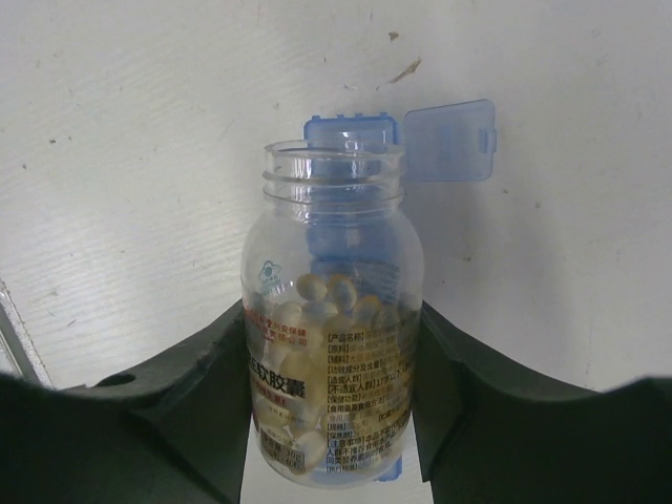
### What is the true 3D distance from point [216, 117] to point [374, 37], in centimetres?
8.0 cm

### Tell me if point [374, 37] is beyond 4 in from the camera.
yes

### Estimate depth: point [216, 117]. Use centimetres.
19.1 cm

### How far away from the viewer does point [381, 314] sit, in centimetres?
9.9 cm

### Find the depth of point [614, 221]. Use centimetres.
18.6 cm

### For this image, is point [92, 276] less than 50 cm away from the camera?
yes

